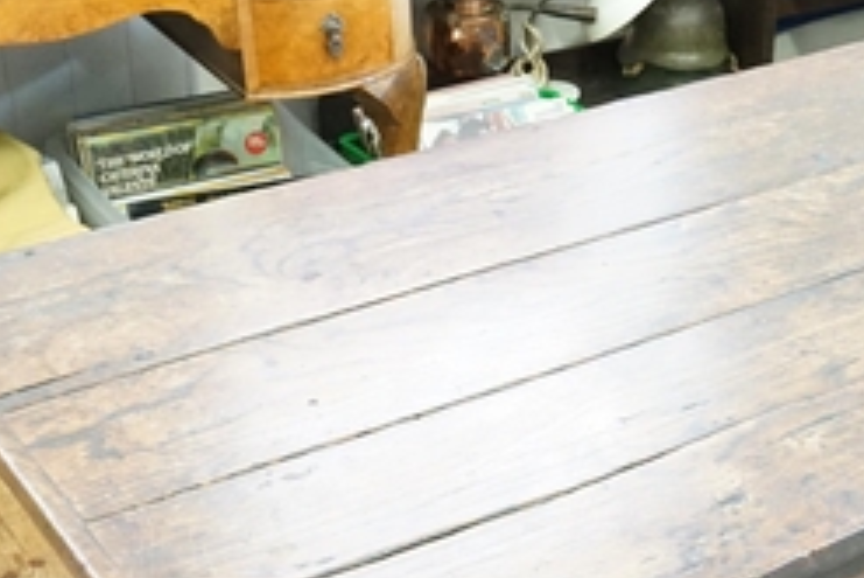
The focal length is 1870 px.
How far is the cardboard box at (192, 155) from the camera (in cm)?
267.8
